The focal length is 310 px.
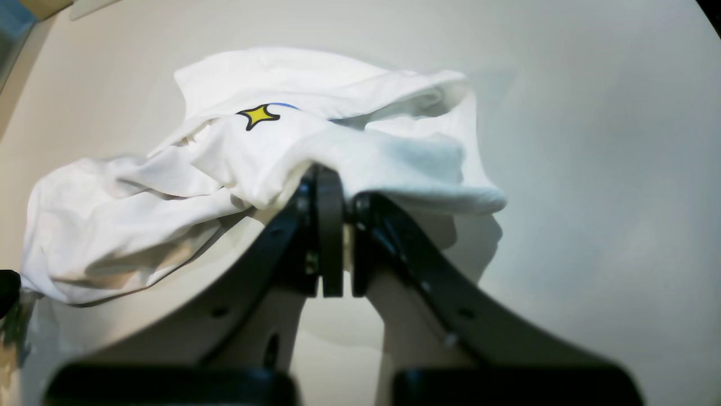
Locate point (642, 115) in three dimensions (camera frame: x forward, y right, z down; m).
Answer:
(0.252, 0.234, -0.072)

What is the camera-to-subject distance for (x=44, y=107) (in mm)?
443

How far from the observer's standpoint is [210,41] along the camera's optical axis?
41.0cm

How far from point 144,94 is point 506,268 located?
0.474 metres

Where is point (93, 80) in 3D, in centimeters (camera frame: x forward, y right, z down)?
(44.0, -38.4, -17.7)

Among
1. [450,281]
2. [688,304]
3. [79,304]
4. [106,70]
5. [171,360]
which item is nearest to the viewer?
[171,360]

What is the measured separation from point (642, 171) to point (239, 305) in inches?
12.11

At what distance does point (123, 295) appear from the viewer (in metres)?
0.307

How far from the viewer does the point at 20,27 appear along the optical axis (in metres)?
0.542

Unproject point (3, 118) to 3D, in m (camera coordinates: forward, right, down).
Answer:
(0.460, -0.545, -0.130)

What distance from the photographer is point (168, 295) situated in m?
0.297

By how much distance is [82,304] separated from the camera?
0.311 m

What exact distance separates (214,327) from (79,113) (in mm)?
536

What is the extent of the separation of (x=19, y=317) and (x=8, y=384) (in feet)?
0.215

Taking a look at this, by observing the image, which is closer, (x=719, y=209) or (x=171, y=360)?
(x=171, y=360)

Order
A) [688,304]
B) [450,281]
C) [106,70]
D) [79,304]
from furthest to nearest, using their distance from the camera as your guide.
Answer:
[106,70] → [79,304] → [688,304] → [450,281]

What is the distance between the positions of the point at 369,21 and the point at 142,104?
0.310m

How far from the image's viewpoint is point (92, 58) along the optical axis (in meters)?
0.458

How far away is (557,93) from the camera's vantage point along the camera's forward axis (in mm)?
275

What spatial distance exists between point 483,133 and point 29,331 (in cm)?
49.8

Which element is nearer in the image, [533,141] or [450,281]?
[450,281]

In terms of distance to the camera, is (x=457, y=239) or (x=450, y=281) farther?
(x=457, y=239)

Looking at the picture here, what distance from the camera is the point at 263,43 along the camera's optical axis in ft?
1.267
